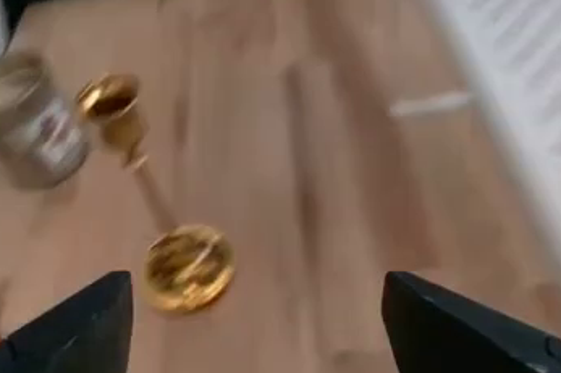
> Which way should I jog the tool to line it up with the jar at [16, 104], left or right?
Left, as far as I can tell.
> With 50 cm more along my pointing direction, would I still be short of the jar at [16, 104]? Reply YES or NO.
NO
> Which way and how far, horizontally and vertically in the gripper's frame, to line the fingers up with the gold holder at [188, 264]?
Move 3.3 cm to the left and 11.2 cm down.
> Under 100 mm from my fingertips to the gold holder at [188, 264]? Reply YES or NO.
NO
